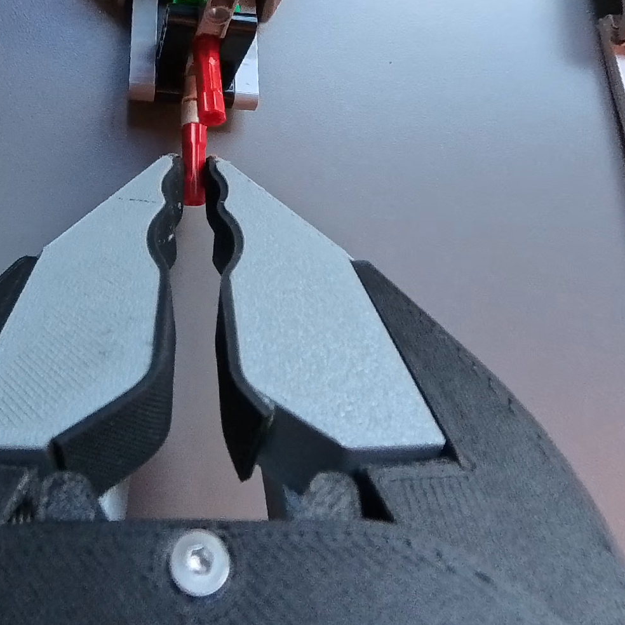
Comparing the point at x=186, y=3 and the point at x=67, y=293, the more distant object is the point at x=186, y=3.
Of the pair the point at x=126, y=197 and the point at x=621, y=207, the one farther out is the point at x=621, y=207.
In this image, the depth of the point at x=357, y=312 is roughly 9 cm.
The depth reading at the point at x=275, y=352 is 8 cm.
